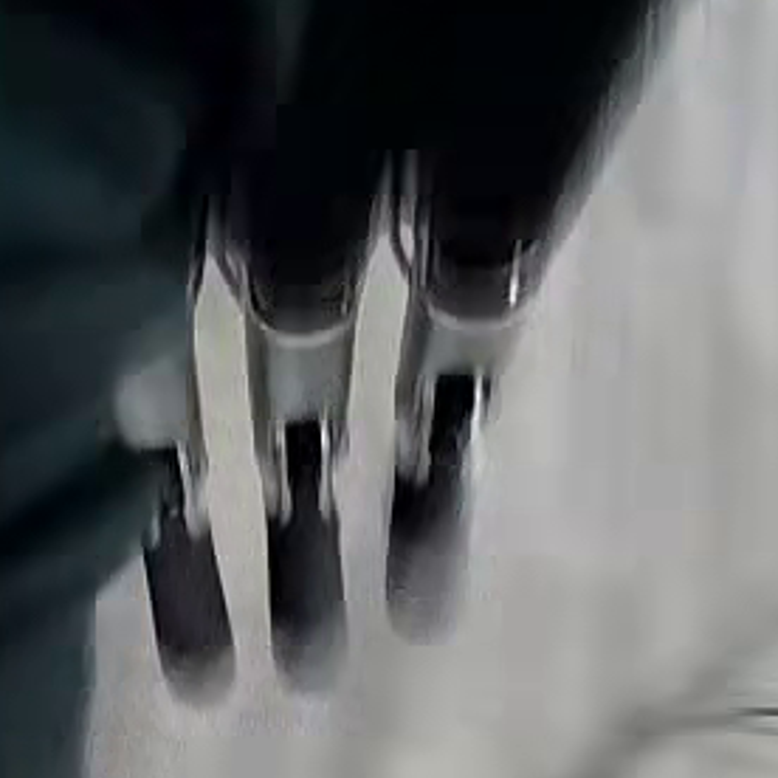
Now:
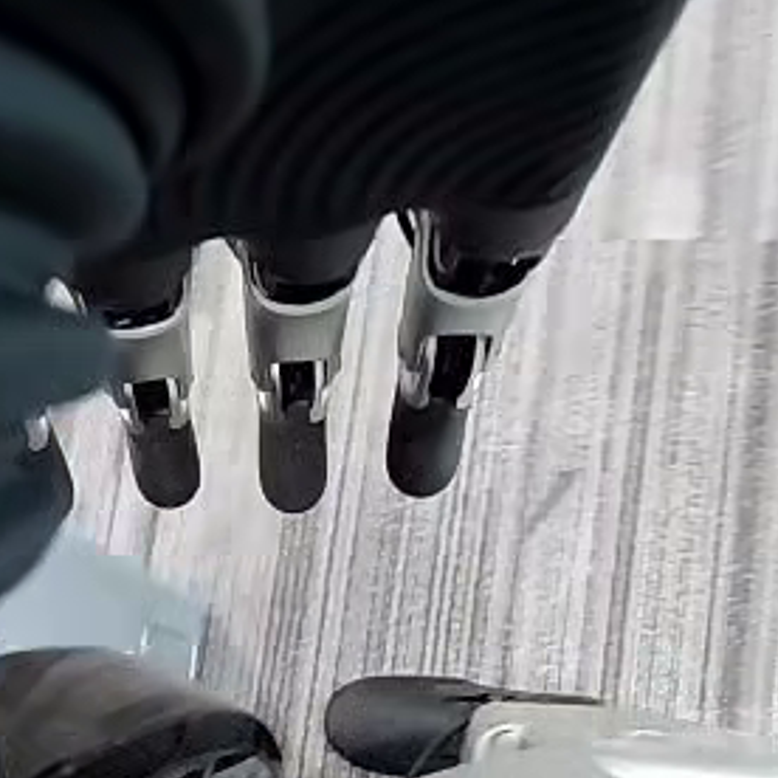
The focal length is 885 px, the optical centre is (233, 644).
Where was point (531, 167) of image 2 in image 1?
on the gripper
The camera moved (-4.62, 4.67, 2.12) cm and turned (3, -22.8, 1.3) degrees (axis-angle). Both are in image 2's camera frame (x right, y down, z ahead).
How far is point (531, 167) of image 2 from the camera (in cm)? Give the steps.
Same point in image 1: it moves with the camera, so can't triangulate
Estimated depth ≈ 8.2 cm
